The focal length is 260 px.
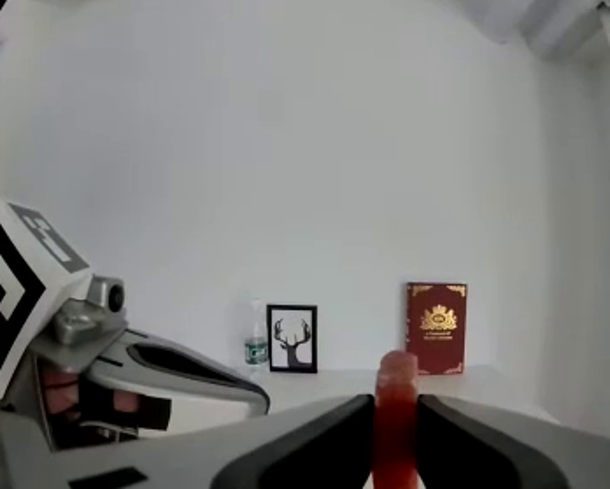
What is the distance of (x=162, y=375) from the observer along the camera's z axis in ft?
0.411

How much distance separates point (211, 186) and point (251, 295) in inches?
14.19

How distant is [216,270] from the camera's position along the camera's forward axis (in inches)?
33.19

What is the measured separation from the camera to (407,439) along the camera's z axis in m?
0.081

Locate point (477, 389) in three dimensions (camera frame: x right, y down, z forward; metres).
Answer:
(0.408, 0.369, 0.498)

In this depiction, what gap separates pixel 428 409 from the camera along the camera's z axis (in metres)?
0.080

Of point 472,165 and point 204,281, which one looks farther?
point 204,281

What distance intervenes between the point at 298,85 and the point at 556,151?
91.3 cm

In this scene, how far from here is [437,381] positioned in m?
0.589

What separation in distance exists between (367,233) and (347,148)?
0.269m

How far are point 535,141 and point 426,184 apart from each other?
0.445 metres

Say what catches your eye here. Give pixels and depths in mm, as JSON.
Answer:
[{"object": "thin red strip", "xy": [395, 440], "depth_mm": 83}]

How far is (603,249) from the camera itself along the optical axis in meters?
0.533

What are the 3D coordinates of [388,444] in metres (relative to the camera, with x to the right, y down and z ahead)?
(0.027, 0.079, 0.084)

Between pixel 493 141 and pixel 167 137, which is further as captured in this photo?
pixel 167 137

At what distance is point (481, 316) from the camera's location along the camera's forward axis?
0.648 m

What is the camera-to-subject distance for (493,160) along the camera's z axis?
676mm
